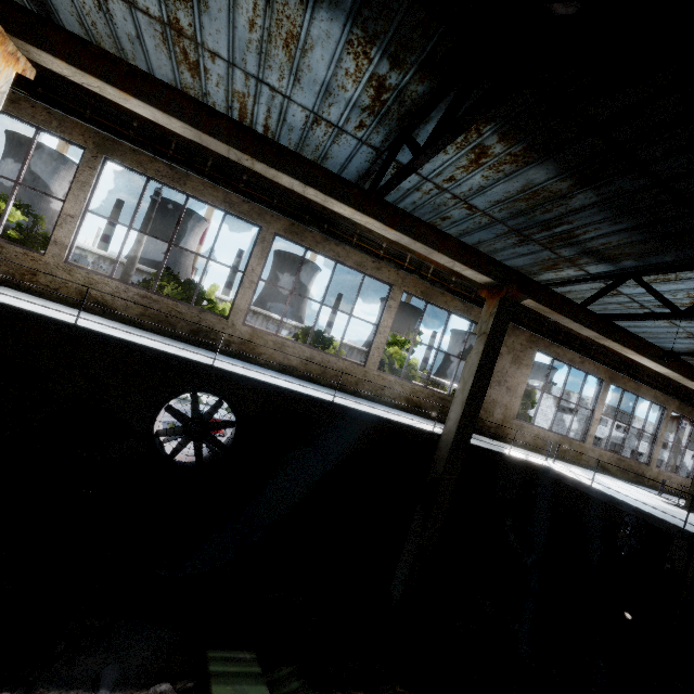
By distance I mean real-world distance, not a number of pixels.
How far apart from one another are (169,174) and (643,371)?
1812 cm

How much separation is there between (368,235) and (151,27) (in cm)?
615

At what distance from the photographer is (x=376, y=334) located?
10.4m

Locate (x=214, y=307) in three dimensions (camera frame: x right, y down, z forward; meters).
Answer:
(-9.46, -2.82, 24.70)

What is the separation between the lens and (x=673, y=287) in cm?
907

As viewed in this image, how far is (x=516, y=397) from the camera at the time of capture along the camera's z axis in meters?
12.3

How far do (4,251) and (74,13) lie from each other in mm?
4897

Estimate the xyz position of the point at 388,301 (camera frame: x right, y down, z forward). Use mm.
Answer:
(1258, -1356, 10453)

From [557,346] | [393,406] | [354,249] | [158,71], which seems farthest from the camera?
[557,346]

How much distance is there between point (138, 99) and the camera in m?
5.50

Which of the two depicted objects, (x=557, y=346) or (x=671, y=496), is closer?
(x=557, y=346)

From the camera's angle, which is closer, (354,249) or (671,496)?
(354,249)

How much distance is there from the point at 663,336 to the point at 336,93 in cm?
1374

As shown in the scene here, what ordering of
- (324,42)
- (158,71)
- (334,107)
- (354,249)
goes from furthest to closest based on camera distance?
1. (354,249)
2. (158,71)
3. (334,107)
4. (324,42)

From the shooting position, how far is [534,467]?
9.58 meters

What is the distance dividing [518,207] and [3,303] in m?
10.1

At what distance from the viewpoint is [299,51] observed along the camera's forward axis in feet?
19.0

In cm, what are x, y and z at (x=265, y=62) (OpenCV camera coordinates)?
(-147, -512, 624)

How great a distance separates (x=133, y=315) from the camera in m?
8.36

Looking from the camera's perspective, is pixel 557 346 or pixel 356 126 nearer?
pixel 356 126

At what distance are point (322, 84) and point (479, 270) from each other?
15.8 ft

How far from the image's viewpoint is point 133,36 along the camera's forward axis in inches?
263

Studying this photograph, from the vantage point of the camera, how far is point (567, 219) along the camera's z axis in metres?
7.77
